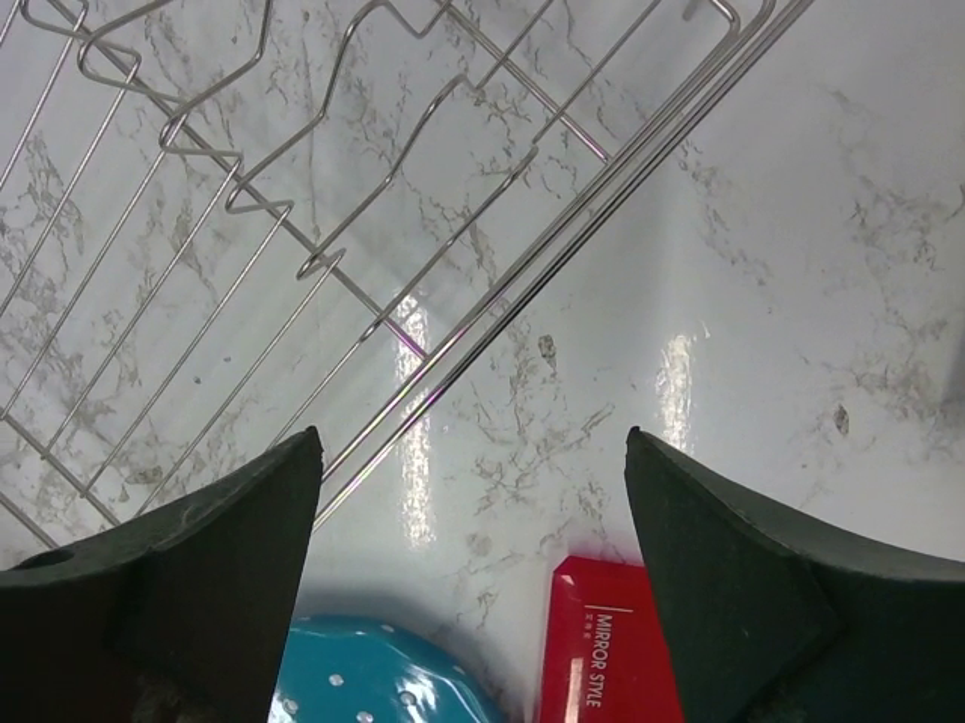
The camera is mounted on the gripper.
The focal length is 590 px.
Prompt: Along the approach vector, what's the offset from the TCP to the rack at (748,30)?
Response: 6.4 in

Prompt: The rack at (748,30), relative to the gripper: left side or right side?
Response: right

